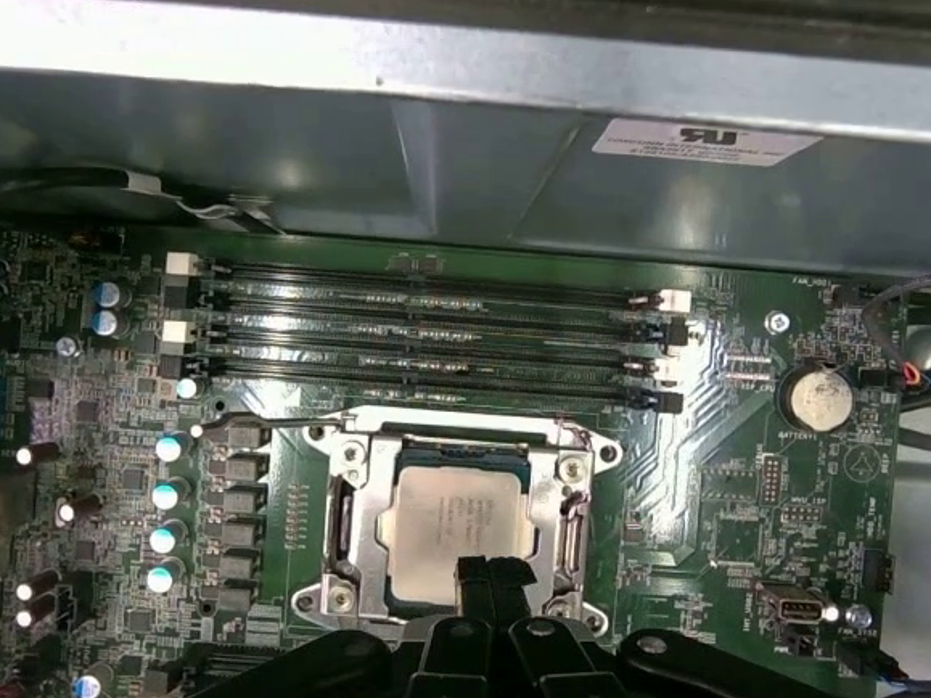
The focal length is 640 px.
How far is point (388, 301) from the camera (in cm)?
20.4
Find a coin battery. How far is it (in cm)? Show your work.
Pixel: (811, 401)
Opposite edges: (775, 396), (854, 396)
Size in pixels = 854 - 775 = 79 px
Actual size ≈ 2.4 cm
Distance = focal length · actual size / size in pixels = 640 · 2.4 / 79 = 19.4 cm
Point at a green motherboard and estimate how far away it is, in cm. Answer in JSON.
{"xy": [775, 497], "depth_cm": 20.8}
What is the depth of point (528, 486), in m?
0.200
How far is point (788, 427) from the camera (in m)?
0.208
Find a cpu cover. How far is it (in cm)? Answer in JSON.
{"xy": [360, 512], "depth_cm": 20.0}
